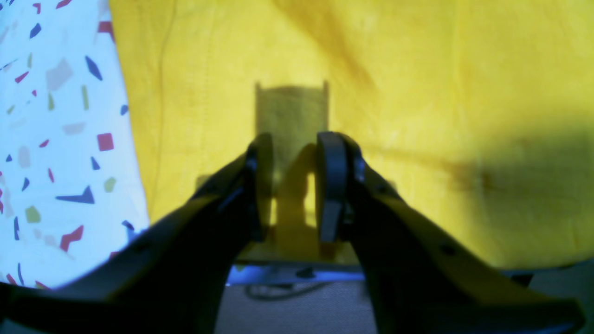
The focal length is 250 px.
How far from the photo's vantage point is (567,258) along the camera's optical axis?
0.134 meters

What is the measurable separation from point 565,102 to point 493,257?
3.60 inches

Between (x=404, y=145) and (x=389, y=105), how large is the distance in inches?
0.94

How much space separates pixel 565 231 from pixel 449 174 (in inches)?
2.68

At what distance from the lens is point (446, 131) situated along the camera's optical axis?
13.8 centimetres

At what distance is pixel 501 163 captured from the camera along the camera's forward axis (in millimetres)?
137

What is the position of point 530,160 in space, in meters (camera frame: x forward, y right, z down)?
(0.135, 0.124, -0.005)

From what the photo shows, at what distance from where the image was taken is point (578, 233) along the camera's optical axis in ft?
0.432

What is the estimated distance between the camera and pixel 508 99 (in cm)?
13.6

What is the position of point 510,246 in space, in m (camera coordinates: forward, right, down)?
(0.138, 0.116, 0.043)

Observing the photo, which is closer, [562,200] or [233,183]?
[233,183]

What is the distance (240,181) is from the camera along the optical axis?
92 millimetres

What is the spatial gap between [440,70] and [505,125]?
46 mm

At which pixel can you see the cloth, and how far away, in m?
[417,69], 0.138 m

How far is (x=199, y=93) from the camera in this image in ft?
0.460

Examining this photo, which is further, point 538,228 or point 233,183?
point 538,228

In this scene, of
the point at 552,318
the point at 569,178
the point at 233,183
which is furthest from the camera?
the point at 569,178

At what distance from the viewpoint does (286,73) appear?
0.138 meters
